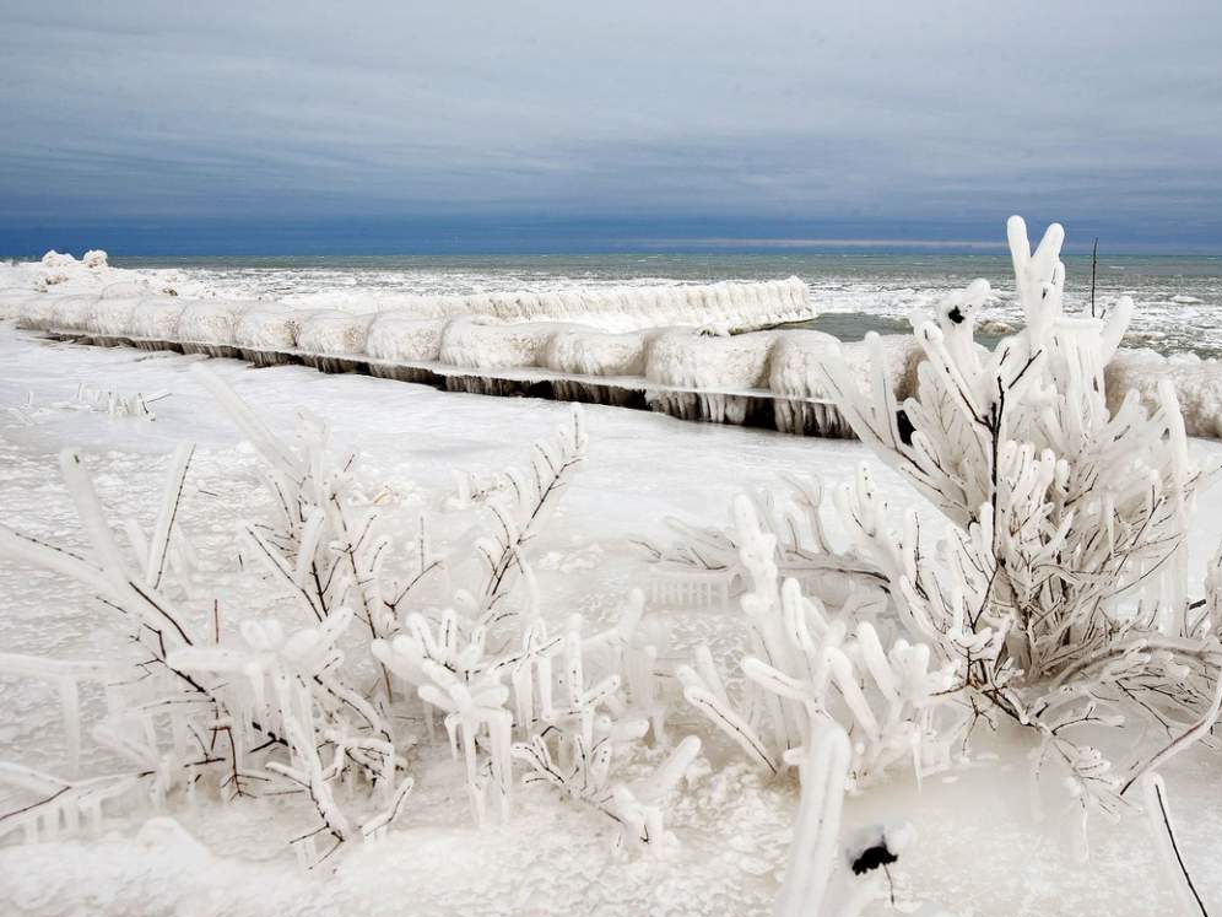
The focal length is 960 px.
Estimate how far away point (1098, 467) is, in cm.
210.8
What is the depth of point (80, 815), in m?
1.816
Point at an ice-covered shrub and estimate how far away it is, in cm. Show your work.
Pixel: (826, 679)
Opposite edges: (750, 632), (950, 753)
Apparent size = √((950 - 750)² + (753 - 632)²) = 234 px
Actual size ≈ 45.0 cm
Distance from the camera = focal length · actual size / apparent size = 960 · 45.0 / 234 = 184.6 cm
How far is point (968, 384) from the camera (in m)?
2.022
